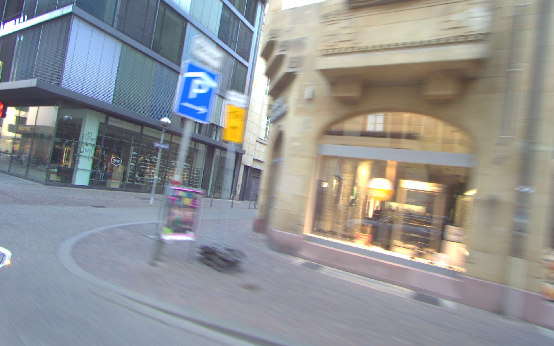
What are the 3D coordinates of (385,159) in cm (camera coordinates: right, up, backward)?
(224, 43, -598)

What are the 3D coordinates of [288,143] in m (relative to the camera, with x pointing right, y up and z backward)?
(0.26, 0.88, -6.90)

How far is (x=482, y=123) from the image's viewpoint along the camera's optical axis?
5.08 m

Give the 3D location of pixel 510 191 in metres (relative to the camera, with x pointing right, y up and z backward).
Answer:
(3.90, -0.17, -4.78)

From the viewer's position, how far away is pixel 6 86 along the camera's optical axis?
1280cm

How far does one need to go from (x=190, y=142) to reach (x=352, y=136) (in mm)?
13806

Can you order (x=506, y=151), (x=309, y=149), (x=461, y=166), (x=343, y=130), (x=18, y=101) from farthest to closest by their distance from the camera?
1. (x=18, y=101)
2. (x=343, y=130)
3. (x=309, y=149)
4. (x=461, y=166)
5. (x=506, y=151)

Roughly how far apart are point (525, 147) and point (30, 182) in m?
17.7

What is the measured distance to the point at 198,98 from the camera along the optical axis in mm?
4861

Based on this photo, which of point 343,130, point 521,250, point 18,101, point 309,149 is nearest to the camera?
point 521,250

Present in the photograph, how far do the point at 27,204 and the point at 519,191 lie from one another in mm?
11899

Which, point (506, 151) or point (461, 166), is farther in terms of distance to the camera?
point (461, 166)

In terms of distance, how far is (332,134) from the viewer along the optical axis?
30.1 feet

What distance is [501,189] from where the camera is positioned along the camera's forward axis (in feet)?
15.9

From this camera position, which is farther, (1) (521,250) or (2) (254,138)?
(2) (254,138)

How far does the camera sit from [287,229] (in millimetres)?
6702

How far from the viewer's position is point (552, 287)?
4.58 m

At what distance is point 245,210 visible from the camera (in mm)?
17827

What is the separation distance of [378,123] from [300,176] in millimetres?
2461

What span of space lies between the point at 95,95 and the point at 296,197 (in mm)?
12435

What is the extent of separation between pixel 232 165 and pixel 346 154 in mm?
18561

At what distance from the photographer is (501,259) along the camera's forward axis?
476cm

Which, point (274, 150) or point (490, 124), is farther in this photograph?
point (274, 150)
